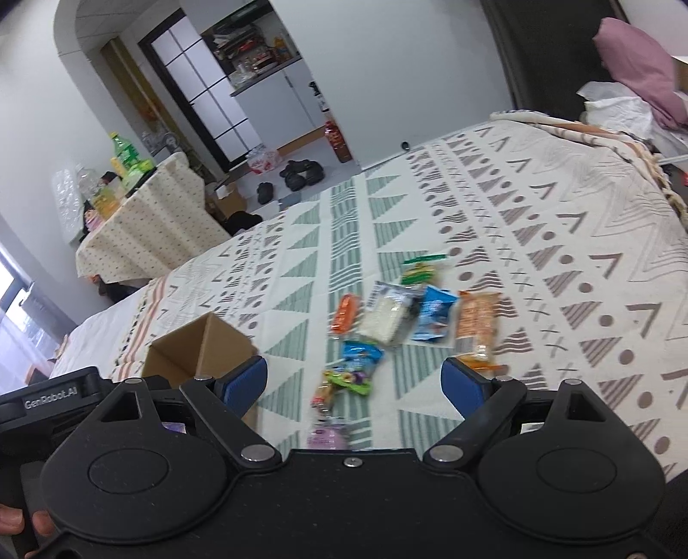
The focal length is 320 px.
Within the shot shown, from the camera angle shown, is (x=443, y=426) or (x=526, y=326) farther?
(x=526, y=326)

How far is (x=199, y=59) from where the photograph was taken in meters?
2.365

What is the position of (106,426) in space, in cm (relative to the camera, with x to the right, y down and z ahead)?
(-5.6, 3.3, 5.2)

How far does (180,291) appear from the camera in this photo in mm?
737

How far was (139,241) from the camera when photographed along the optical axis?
0.876 metres

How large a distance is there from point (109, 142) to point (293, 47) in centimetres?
194.0

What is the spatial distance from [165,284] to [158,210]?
26.9 centimetres

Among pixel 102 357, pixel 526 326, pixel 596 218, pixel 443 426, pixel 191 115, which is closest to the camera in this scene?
pixel 443 426

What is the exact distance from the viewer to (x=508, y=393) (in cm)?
8.0

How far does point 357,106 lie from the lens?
144.7cm

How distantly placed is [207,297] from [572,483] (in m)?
0.704

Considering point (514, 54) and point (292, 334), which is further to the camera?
point (514, 54)

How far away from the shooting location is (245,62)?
2.355m

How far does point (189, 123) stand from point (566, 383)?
12.138 feet

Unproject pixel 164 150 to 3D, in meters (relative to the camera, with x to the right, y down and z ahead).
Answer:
(-1.843, -1.305, 2.588)

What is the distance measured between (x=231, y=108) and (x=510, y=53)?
120.67 inches

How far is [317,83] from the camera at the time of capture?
136.6 cm

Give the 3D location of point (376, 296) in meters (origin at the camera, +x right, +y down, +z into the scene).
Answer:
(0.027, 0.016, 0.361)

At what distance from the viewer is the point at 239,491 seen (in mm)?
45

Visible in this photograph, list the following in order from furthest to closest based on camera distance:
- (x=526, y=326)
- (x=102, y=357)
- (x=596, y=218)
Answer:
(x=102, y=357) → (x=596, y=218) → (x=526, y=326)

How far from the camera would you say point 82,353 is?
0.831 meters

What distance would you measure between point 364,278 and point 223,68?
316.2 cm

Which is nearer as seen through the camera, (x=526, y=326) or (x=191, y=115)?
(x=526, y=326)
